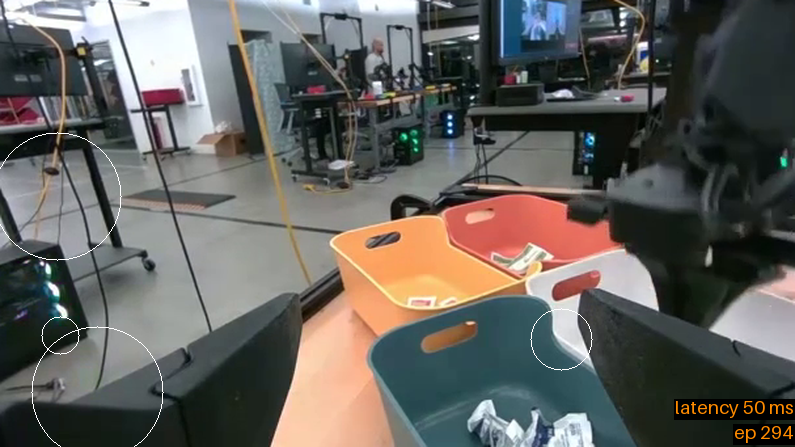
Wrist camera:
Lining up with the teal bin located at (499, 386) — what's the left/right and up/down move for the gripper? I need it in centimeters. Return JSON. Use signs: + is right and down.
{"right_cm": 7.1, "down_cm": 17.8}

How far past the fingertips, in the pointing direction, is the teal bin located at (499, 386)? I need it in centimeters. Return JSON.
{"answer_cm": 18.2}

